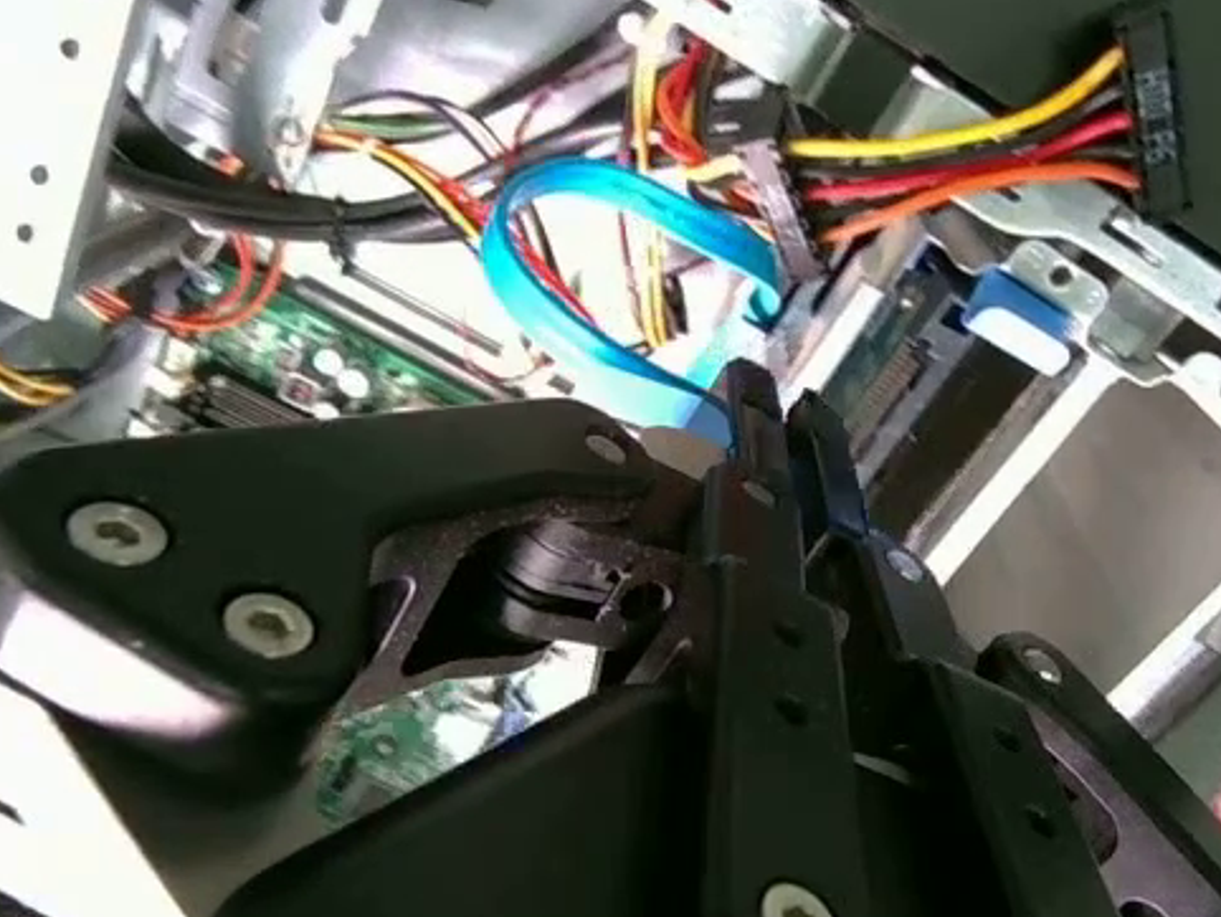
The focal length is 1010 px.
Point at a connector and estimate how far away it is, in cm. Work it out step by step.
Pixel: (1143, 26)
Edges: (1138, 1), (1170, 216)
Span in the image = √((1170 − 1138)² + (216 − 1)²) = 217 px
Actual span ≈ 2.5 cm
Depth = focal length × actual span / span in the image = 1010 × 2.5 / 217 = 11.6 cm
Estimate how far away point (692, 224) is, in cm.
19.7
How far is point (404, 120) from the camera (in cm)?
27.8
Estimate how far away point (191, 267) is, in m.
0.292
